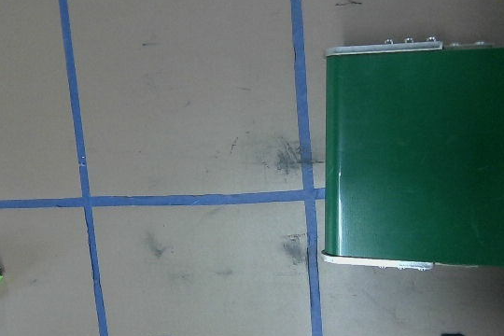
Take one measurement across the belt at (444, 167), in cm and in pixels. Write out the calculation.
Real size ≈ 15.1 cm
Edge pixels: (444, 48), (444, 263)
Size in pixels = 263 − 48 = 215 px
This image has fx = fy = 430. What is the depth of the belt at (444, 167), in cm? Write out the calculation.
Distance = focal length × real size / size in pixels = 430 × 15.1 / 215 = 30.2 cm
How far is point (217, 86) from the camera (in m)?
0.41
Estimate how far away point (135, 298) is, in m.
0.47
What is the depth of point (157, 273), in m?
0.46
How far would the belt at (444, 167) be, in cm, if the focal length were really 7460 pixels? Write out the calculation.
Distance = focal length × real size / size in pixels = 7460 × 15.1 / 215 = 523.9 cm
